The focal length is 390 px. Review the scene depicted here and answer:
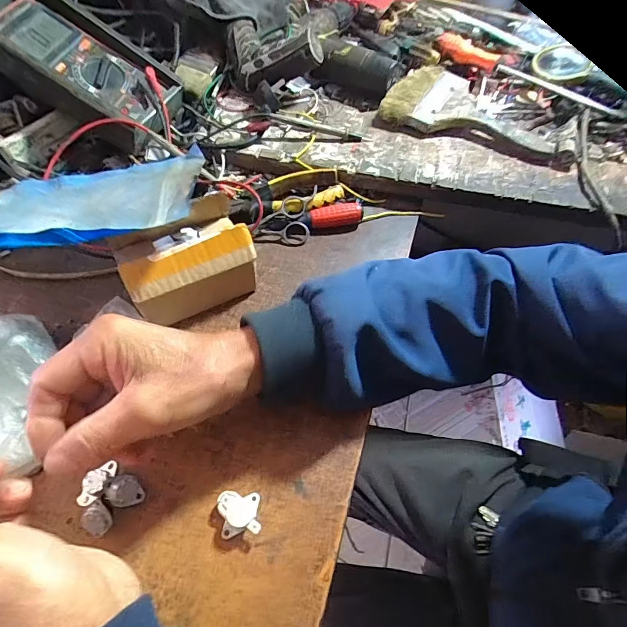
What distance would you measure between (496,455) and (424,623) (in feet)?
0.785

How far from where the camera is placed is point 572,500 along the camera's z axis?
438 mm

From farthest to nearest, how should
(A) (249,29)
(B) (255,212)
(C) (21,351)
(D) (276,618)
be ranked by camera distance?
(A) (249,29), (B) (255,212), (C) (21,351), (D) (276,618)

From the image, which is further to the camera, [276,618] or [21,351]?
[21,351]

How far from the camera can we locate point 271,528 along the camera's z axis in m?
0.265

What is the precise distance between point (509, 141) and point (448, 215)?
0.128 meters

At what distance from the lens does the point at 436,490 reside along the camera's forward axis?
0.550m

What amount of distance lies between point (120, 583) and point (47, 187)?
14.65 inches

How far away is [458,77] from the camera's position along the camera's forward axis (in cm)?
51.5

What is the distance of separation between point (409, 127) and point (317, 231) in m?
0.199

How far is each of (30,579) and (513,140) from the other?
57.2 centimetres

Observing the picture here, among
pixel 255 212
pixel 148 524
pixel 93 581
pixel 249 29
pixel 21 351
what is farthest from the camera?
pixel 249 29

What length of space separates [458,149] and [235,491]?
449 millimetres

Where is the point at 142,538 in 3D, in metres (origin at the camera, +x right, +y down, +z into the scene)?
(-0.114, 0.151, 0.258)

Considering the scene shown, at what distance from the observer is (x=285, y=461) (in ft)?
0.954

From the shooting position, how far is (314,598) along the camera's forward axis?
0.244 m

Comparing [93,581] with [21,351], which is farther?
[21,351]

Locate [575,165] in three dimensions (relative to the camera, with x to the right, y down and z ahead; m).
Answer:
(0.302, -0.170, 0.444)

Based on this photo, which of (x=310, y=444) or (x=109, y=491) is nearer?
(x=109, y=491)

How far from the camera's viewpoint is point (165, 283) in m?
0.317

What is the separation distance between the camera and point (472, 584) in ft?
1.557

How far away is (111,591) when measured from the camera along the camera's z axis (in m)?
0.178

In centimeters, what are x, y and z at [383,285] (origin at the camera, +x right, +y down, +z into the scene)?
(5.4, -2.1, 29.5)
